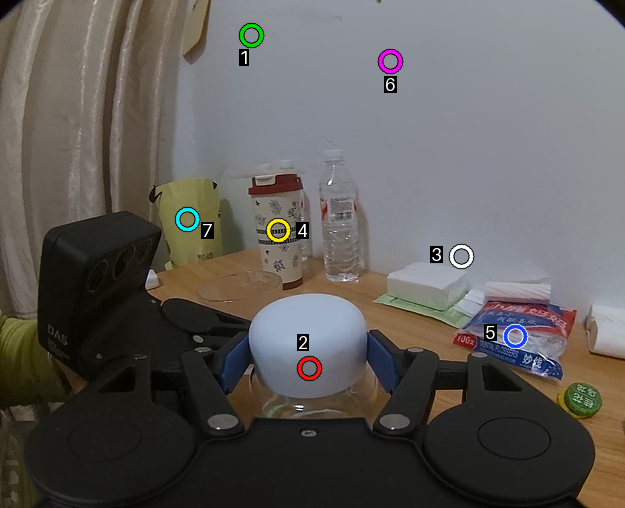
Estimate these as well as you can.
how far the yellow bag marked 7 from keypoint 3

66.8cm

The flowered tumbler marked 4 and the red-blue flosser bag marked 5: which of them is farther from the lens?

The flowered tumbler

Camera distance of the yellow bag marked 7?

73.6cm

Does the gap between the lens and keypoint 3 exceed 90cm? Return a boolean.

False

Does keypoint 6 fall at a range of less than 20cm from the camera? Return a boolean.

False

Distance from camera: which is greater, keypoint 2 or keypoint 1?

Keypoint 1

